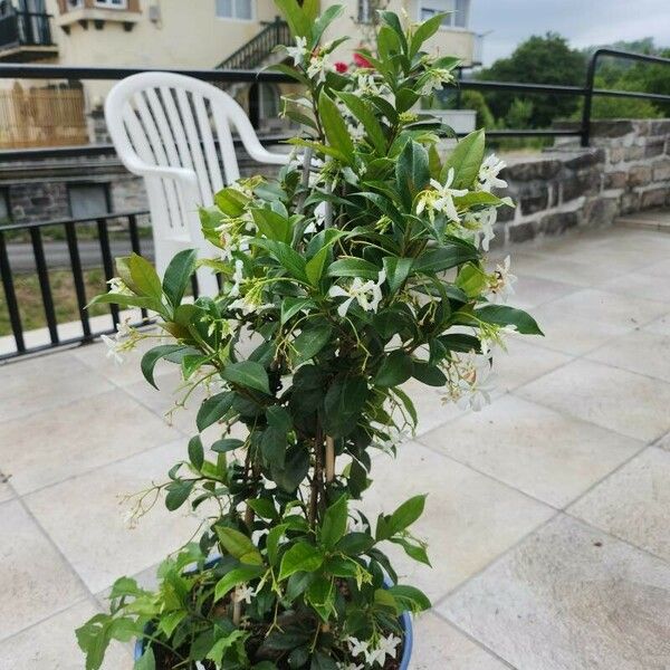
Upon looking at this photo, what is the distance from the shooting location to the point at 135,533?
143 cm

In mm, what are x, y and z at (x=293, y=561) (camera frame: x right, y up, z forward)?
(-47, -252, 714)

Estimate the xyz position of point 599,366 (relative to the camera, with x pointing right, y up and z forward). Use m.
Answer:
(0.96, -0.12, 2.32)

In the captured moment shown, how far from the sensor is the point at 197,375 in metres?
0.82

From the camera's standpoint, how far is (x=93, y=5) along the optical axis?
12125 mm

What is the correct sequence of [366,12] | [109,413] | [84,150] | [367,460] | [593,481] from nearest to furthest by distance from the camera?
[367,460], [593,481], [109,413], [84,150], [366,12]

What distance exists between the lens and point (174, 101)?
2.65 metres

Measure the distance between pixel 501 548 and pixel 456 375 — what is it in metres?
0.76

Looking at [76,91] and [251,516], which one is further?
[76,91]

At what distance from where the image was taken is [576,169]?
4.34m

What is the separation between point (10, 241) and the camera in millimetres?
11398

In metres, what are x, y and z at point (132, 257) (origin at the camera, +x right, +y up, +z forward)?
(-0.21, 0.08, 0.68)

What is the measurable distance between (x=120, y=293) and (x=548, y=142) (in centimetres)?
1065

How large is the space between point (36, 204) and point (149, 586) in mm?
12354

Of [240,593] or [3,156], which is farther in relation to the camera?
[3,156]

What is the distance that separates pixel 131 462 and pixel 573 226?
12.1ft

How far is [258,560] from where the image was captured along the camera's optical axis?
80 centimetres

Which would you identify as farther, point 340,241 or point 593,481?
point 593,481

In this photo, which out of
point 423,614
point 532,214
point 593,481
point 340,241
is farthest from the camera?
point 532,214

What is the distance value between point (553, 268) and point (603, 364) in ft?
4.54

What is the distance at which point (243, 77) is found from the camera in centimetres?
256

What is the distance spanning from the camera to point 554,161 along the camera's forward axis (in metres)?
4.09

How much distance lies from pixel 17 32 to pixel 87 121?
13.6 feet
